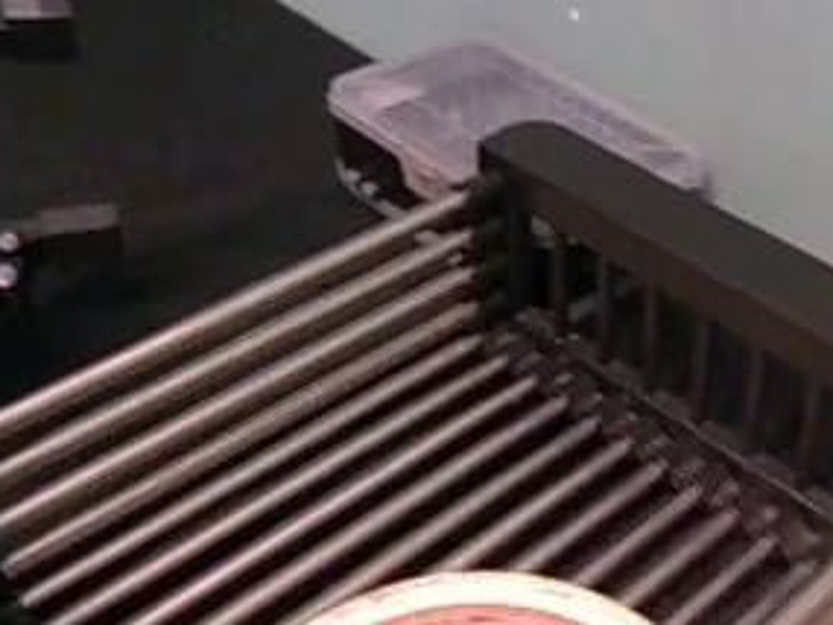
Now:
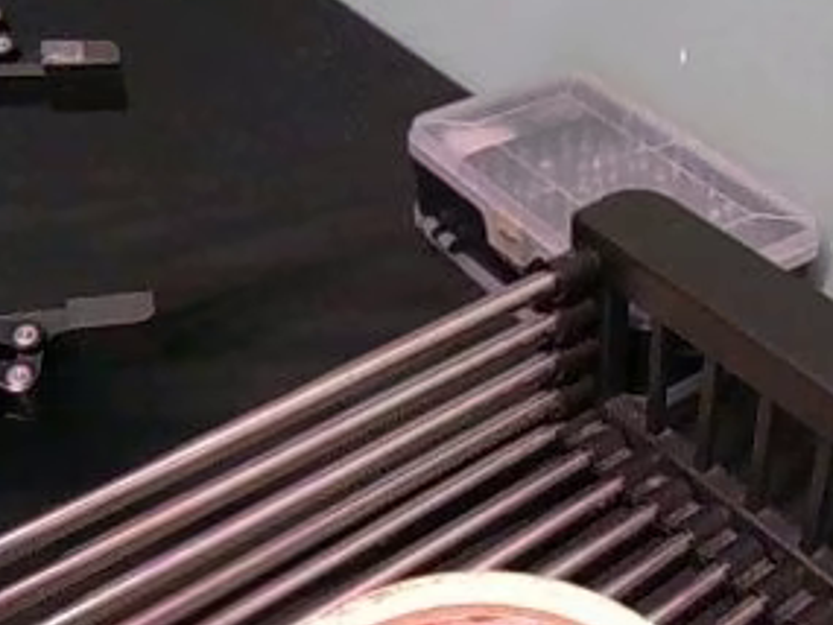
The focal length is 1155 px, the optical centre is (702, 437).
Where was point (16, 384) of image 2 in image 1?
[3, 280]
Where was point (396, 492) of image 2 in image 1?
[335, 392]
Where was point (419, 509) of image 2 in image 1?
[361, 406]
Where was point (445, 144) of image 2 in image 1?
[362, 100]
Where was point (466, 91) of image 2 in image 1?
[374, 59]
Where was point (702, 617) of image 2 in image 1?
[612, 486]
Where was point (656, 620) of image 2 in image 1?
[569, 486]
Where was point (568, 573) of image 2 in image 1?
[491, 454]
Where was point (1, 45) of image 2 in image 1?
out of view
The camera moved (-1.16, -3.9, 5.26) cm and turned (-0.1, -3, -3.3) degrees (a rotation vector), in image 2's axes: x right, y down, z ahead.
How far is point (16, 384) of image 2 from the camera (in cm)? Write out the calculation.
In image 1: (3, 280)
Lens distortion: too large to triangulate
Estimated depth: about 24.6 cm
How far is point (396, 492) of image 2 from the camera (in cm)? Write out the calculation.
In image 1: (335, 392)
Lens distortion: small
With the camera's turn undone = (335, 392) rotated by (0.1, 3, 3.3) degrees = (404, 372)
Disparity in y = 372 - 492 = -120 px
Pixels from centre = 372 - 437 = -65 px
Depth = (focal length * move down - pixels from centre * move ahead) / disparity = (1155 * (-3.9) - (-65) * 5.26) / (-120) = (-4504.5 - (-341.9)) / (-120) = -4162.6 / (-120) = 34.7 cm
